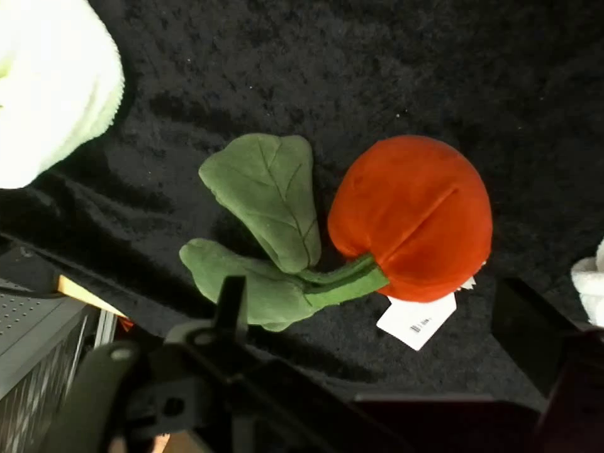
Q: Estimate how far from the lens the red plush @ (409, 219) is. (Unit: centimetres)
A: 20.6cm.
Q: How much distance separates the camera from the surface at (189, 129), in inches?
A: 10.7in.
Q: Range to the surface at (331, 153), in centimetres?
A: 26.7cm.
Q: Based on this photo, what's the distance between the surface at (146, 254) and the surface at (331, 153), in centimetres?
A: 14.1cm.
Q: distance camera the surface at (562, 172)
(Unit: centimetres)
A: 25.4cm.
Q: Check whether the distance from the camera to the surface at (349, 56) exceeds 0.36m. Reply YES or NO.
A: NO.
